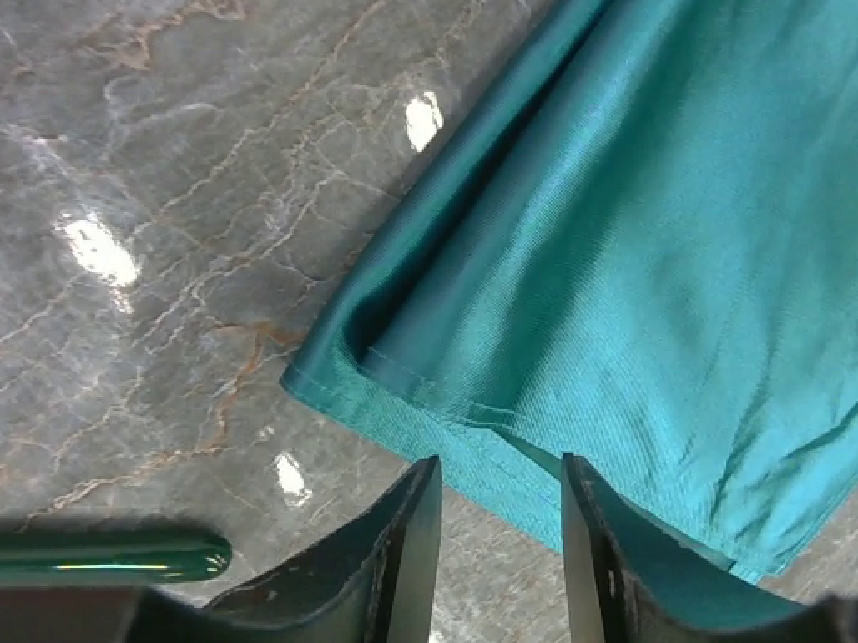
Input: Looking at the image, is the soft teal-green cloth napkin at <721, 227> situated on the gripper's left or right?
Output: Right, I think.
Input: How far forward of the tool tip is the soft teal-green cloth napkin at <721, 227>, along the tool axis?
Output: It's 0.101 metres.
